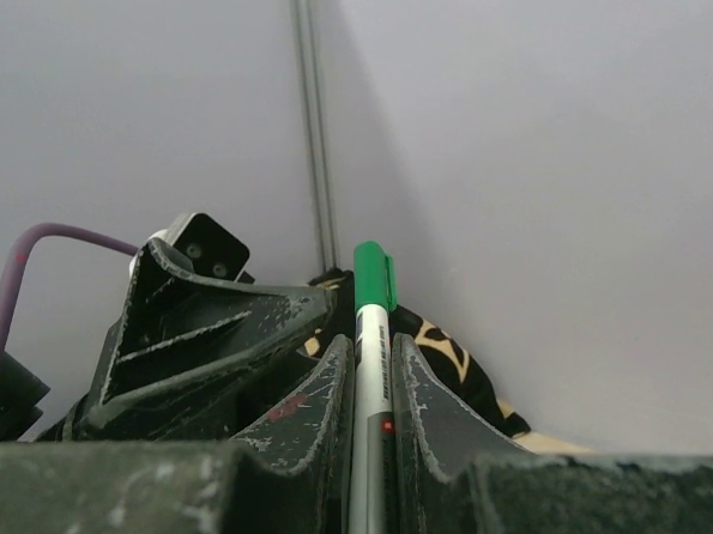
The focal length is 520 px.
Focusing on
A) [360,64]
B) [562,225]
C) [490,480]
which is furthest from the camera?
[360,64]

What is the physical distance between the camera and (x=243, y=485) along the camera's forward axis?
1.61 inches

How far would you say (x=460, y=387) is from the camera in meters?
0.80

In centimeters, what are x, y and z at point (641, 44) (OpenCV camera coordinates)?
(34.7, -27.1, 60.6)

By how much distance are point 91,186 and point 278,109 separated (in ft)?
1.11

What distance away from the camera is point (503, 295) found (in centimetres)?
80.9

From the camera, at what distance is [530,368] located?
80.7 centimetres

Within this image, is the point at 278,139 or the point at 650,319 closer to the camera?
the point at 650,319

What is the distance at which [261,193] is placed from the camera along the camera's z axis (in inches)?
35.12

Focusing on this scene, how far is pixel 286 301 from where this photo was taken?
0.18 metres

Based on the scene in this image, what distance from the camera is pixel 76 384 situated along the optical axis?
699mm

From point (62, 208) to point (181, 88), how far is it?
9.38 inches

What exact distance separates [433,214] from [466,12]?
12.11 inches

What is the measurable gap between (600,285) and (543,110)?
10.14 inches

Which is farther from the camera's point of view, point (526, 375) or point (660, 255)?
point (526, 375)

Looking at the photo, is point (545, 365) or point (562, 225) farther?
point (545, 365)

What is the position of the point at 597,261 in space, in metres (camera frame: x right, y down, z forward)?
(0.338, -0.008, 0.703)

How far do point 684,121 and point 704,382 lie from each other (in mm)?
337

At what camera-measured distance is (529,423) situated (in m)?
0.83

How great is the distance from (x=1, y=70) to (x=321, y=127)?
1.634 feet

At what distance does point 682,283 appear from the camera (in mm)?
637

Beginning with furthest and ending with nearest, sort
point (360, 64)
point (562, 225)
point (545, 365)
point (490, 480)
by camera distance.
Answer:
point (360, 64)
point (545, 365)
point (562, 225)
point (490, 480)

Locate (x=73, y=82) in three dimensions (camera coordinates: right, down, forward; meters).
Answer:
(-0.344, -0.226, 0.656)
